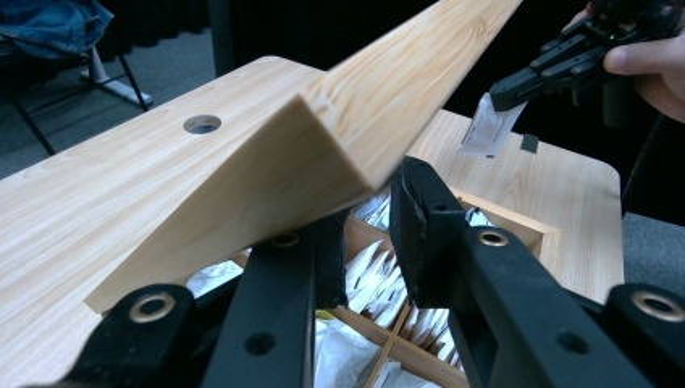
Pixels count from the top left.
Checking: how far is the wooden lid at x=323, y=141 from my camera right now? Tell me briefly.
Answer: About 5.5 centimeters from the camera.
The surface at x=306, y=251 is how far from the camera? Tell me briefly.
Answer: Roughly 7.5 centimeters from the viewpoint.
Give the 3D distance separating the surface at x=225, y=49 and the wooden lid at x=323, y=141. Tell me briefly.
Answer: Somewhere around 134.7 centimeters.
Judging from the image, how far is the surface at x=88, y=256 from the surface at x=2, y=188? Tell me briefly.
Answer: 15.0 centimeters
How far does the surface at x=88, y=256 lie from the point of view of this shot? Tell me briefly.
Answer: Somewhere near 31.1 centimeters.
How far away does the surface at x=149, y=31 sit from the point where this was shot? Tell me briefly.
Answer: Around 222.0 centimeters.
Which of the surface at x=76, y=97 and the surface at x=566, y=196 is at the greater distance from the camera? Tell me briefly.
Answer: The surface at x=76, y=97, it's more distant.
